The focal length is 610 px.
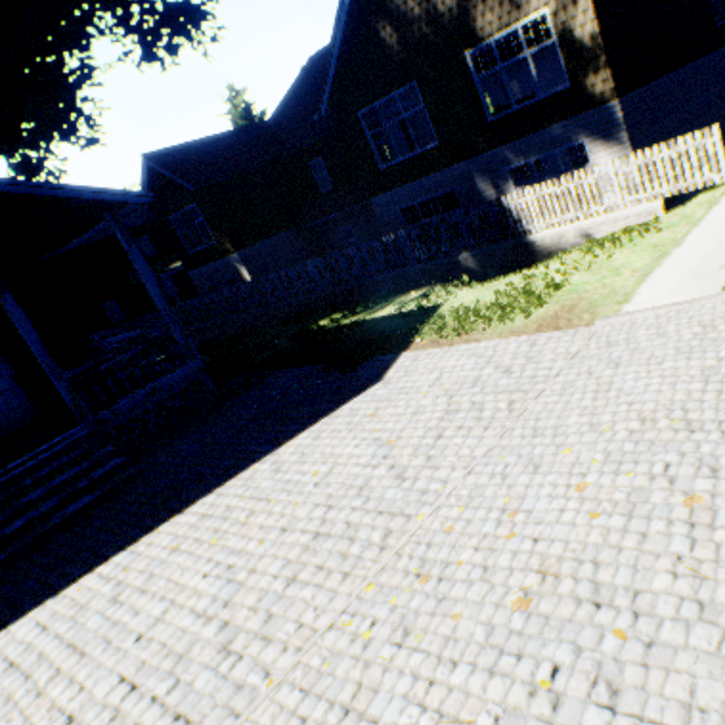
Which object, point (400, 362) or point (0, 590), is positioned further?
point (400, 362)

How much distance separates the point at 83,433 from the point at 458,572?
9405mm

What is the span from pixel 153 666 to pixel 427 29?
18921 mm

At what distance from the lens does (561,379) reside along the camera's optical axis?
7.39 metres

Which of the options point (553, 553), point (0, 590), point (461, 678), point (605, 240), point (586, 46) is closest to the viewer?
point (461, 678)

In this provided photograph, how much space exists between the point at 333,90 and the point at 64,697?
21.0m

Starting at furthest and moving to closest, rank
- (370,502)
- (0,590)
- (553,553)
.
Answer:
(0,590), (370,502), (553,553)

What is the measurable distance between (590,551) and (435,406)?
169 inches

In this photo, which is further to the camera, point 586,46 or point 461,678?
point 586,46

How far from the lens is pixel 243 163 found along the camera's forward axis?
32.1 m

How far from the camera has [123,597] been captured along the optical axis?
7.27 meters

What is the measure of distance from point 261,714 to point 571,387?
4.70 meters

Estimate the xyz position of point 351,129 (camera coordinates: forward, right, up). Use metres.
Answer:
(22.85, -0.27, 8.44)

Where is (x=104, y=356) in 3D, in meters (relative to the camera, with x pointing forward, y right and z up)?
(12.84, -4.96, 0.08)

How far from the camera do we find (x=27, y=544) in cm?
1071

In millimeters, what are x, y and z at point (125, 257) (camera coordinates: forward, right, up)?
(51509, -18205, 8147)

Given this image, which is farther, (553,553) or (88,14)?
(88,14)

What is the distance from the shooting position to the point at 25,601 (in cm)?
845

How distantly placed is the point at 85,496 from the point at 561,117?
15.4 m

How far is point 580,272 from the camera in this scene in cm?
1152

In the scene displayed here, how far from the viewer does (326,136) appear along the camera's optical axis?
99.9 ft

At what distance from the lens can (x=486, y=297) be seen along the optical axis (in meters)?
12.9

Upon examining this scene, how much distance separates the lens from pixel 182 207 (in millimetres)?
32485
